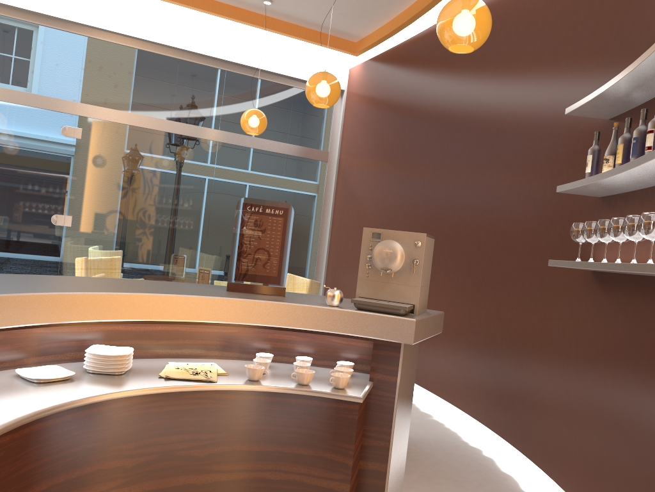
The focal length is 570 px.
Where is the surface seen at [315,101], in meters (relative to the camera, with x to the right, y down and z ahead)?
(-0.10, -1.18, 4.66)

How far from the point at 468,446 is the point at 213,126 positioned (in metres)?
4.83

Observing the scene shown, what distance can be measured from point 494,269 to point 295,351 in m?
2.55

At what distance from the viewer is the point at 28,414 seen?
4.84 ft

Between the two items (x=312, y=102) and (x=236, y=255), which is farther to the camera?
(x=312, y=102)

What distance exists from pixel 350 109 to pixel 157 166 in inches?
104

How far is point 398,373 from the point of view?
7.45 ft

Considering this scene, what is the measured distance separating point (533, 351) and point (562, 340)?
38 cm

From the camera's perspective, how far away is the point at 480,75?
5090mm

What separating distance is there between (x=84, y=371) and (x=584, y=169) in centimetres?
298

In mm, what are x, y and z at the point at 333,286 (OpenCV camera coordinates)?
(81, 532, 7547)

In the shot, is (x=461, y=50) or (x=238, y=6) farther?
(x=238, y=6)

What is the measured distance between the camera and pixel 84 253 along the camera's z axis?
6515 millimetres

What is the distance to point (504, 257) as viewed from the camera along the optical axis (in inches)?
173

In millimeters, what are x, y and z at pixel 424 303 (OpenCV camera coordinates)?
(425, 251, 2487)

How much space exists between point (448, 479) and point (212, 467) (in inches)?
78.9

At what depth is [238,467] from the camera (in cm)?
203

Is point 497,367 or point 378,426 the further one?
point 497,367

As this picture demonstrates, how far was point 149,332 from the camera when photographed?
2243mm

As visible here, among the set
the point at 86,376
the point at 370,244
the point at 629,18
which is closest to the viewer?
the point at 86,376

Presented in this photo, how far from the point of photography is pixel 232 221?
23.8 ft

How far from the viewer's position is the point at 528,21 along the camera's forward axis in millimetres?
4441

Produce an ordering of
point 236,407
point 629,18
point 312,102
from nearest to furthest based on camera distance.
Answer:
point 236,407 < point 629,18 < point 312,102
